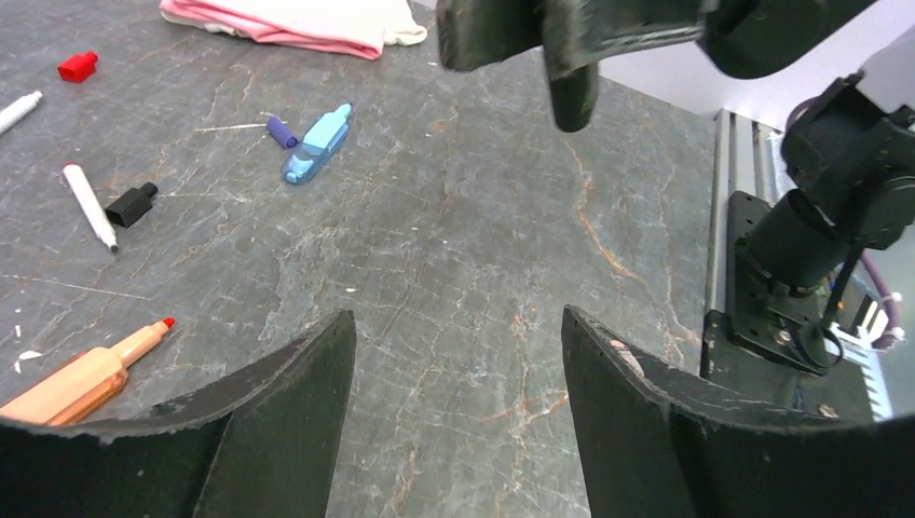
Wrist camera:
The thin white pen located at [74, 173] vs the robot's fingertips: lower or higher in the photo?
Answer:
higher
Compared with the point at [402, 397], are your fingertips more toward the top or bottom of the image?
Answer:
top
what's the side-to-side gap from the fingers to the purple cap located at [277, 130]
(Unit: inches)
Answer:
left by 5.7 in
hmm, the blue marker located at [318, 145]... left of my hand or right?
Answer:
left
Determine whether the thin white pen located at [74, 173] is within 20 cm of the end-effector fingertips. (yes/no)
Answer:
no
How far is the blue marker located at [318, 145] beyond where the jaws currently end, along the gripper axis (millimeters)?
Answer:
220 mm
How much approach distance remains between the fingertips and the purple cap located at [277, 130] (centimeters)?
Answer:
23.7 cm
